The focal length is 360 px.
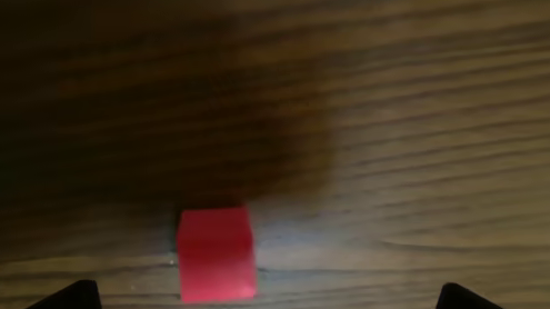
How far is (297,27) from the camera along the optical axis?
13.9 cm

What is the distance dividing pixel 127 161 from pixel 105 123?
0.053 feet

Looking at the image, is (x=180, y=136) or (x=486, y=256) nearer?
(x=180, y=136)

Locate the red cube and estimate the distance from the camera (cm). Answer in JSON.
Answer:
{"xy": [217, 255], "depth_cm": 11.9}

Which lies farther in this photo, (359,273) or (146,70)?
(359,273)

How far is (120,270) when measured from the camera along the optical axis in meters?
0.14

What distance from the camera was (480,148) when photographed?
0.530ft

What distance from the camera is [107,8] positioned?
127mm

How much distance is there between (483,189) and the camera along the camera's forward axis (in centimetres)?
16.5

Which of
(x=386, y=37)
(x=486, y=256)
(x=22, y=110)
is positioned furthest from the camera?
(x=486, y=256)

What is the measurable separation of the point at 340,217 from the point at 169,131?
0.08m

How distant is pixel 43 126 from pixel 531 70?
199mm

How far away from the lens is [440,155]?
0.16 metres

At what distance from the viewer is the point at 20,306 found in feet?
0.45

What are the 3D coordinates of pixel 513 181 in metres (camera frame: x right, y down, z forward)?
(0.109, 0.013, 0.167)

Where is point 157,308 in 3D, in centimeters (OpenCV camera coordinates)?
(-5.0, 6.5, 14.7)

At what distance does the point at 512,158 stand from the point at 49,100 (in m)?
0.19

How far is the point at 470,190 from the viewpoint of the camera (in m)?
0.16
